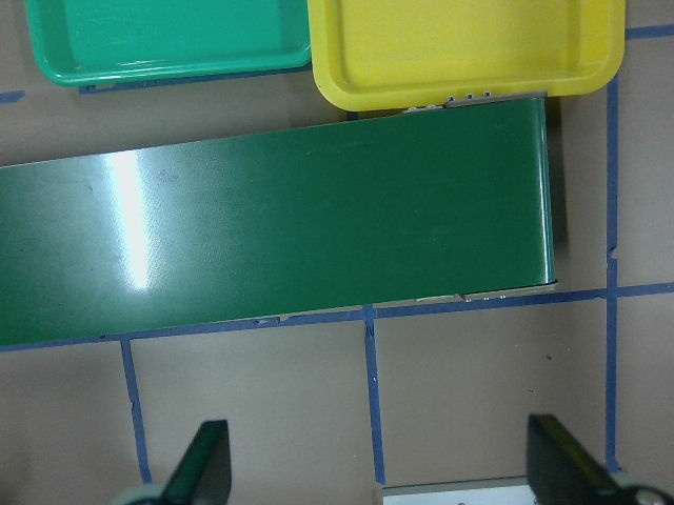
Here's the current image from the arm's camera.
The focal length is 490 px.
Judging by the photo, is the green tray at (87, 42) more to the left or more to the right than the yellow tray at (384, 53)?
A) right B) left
B) left
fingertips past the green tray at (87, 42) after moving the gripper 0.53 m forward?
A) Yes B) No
A) Yes
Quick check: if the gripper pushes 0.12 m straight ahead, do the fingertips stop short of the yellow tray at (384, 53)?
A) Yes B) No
A) Yes
